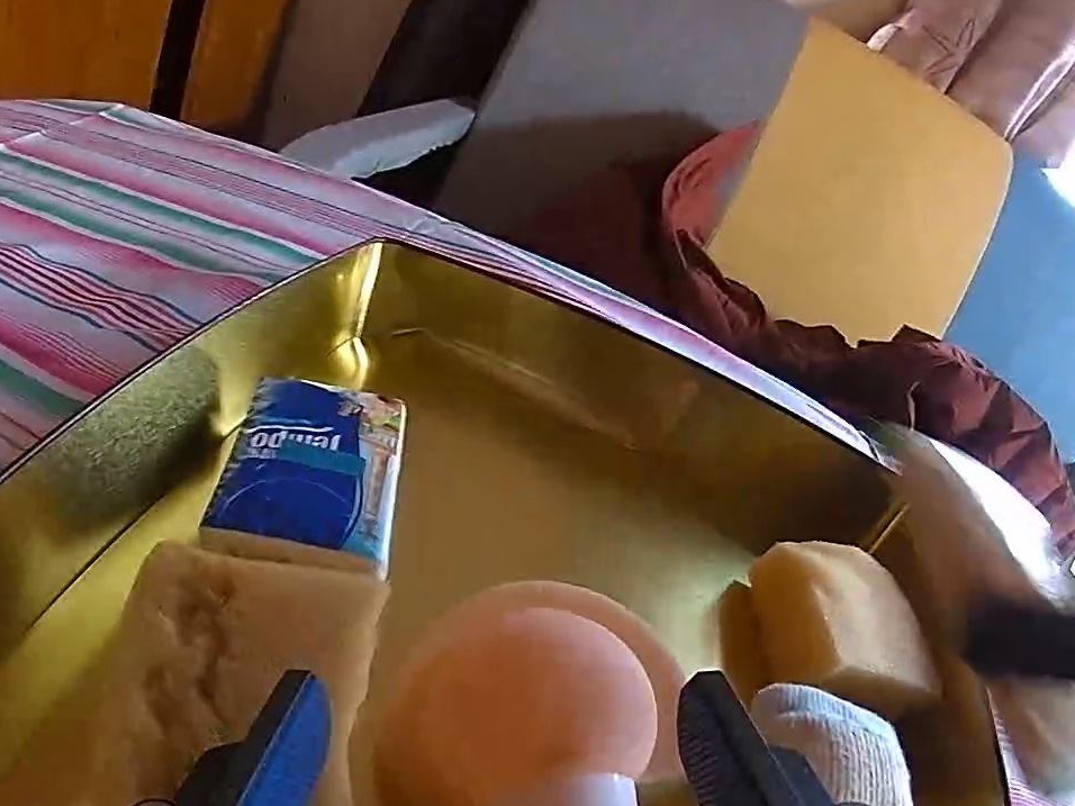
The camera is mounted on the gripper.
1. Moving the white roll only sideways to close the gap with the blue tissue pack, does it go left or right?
left
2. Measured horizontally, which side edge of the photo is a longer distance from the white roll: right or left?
left
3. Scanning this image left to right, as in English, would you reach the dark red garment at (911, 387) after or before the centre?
after
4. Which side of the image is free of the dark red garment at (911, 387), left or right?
left
